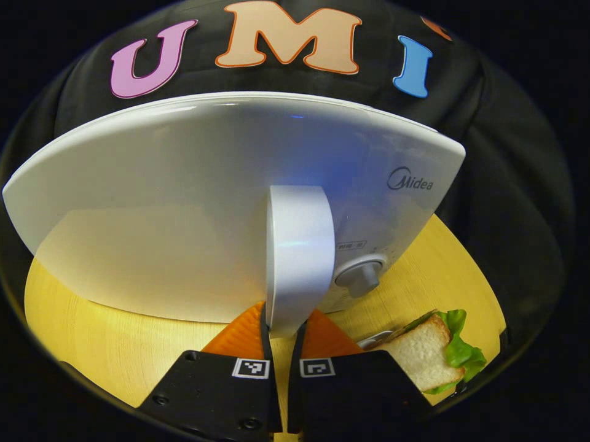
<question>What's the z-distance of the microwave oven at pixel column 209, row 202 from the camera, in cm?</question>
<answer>6.5 cm</answer>
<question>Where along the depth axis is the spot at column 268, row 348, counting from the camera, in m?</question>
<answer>0.072 m</answer>
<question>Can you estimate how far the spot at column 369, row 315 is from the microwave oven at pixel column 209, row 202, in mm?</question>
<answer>261 mm</answer>
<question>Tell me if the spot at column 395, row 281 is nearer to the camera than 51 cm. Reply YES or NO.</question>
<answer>YES</answer>
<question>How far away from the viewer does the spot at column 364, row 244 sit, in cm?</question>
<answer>9.6 cm</answer>
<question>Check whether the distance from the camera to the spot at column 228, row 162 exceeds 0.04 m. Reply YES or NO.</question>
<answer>YES</answer>
